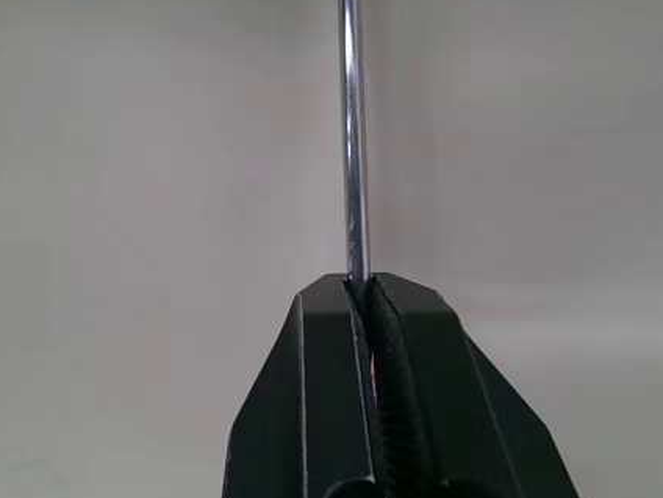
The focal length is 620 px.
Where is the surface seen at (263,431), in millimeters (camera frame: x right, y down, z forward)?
(-7, 19, 64)

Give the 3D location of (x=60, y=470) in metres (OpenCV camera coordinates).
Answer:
(-0.052, 0.043, 0.113)

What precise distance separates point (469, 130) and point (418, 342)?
0.06m

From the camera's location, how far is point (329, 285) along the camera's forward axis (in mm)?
89

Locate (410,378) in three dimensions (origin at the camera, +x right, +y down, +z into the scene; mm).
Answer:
(8, 14, 69)

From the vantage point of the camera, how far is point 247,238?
0.12 meters

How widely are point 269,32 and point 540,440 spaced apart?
8.6cm

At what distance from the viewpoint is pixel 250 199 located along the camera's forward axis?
0.12 meters

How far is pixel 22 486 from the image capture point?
0.11m

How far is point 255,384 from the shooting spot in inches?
2.71

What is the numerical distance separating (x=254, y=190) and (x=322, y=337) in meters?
0.05

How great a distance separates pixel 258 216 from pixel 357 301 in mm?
33

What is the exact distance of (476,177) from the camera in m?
0.12

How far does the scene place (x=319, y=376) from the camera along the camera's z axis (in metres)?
0.07

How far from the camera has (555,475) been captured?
64 mm

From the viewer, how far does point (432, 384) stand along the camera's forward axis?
68mm
